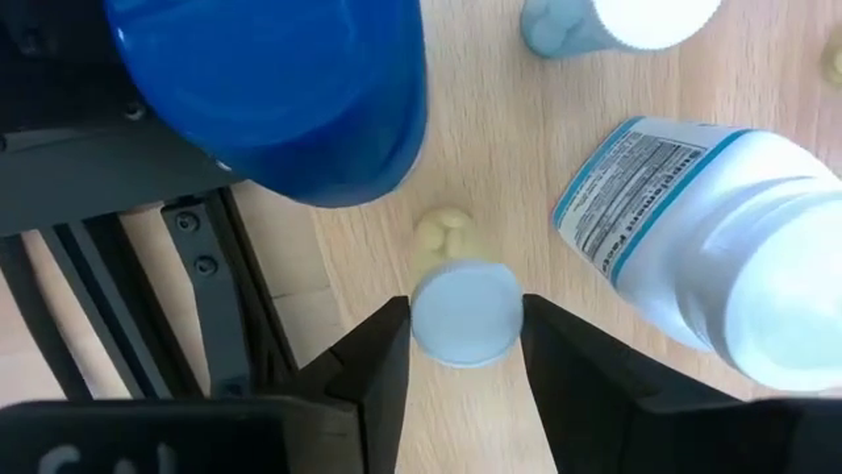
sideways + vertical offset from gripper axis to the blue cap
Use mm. 29 mm to the left / 55 mm up
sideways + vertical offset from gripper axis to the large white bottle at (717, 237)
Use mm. 48 mm to the right / 27 mm up
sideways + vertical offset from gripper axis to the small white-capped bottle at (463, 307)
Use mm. 1 mm to the left / 7 mm up
